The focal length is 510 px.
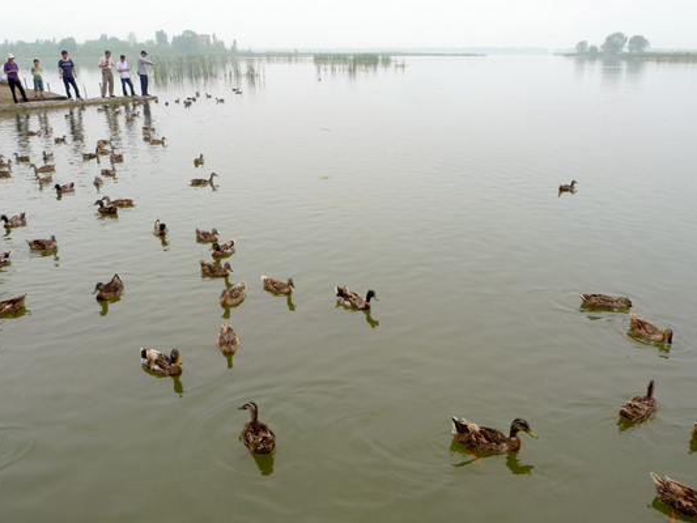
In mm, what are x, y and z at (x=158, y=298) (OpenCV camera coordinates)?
(-4268, 843, 11667)

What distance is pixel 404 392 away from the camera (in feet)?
28.5

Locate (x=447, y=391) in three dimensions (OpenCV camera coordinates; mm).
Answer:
(1700, 2225, 8683)

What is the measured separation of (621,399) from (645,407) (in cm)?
53

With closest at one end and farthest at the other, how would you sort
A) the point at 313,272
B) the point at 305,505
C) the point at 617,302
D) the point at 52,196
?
the point at 305,505
the point at 617,302
the point at 313,272
the point at 52,196

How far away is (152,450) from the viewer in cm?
754

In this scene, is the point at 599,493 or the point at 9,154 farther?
the point at 9,154

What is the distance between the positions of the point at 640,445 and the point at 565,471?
4.60 ft

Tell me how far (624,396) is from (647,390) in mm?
462

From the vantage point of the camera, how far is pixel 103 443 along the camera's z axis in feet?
25.1

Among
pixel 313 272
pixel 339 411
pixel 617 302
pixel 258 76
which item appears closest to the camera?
pixel 339 411

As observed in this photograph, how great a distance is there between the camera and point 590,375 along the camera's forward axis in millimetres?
8974

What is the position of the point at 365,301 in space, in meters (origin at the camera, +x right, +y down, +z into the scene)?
(0.38, 0.89, 11.31)

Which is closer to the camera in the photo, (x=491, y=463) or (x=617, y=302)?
(x=491, y=463)

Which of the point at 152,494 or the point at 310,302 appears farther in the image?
the point at 310,302

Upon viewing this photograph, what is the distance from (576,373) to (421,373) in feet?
9.08

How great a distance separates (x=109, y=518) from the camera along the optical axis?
6.54m

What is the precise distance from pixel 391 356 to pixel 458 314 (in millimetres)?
2158

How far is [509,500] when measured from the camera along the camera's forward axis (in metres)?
6.76

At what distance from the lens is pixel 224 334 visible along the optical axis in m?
9.69

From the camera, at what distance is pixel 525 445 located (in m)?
7.63

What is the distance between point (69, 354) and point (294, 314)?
431 centimetres

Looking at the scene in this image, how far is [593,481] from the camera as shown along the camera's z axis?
22.8ft
